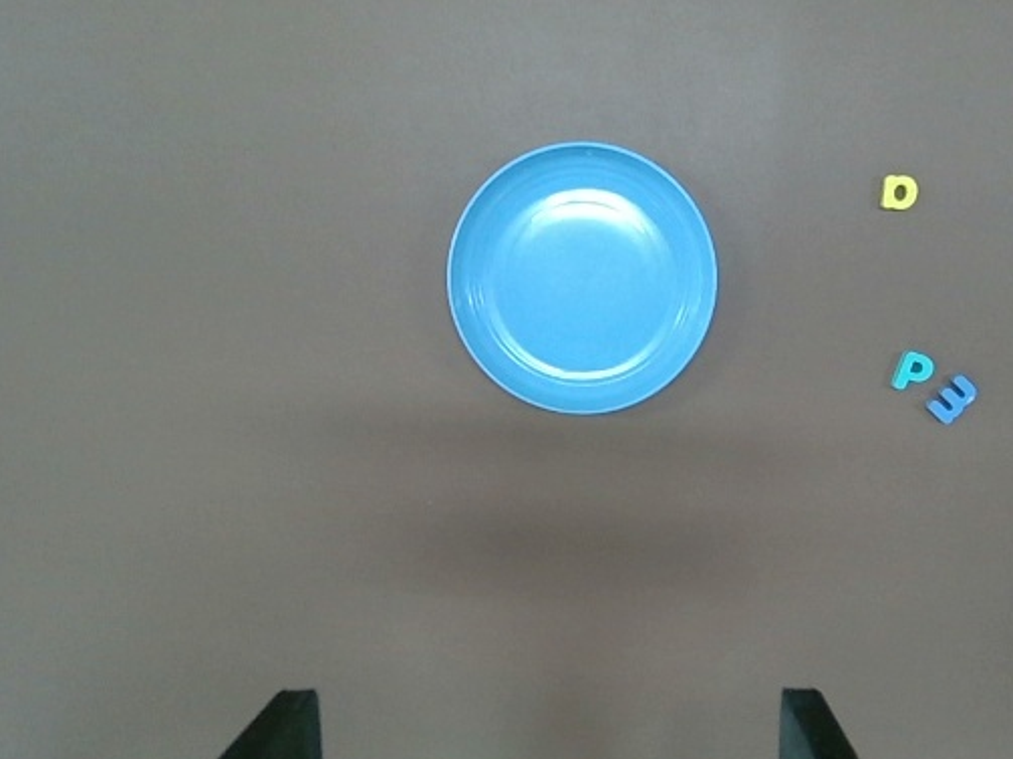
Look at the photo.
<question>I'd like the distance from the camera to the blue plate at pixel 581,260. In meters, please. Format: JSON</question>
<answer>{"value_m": 0.583}</answer>
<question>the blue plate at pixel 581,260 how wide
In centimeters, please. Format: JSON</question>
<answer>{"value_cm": 19.6}</answer>
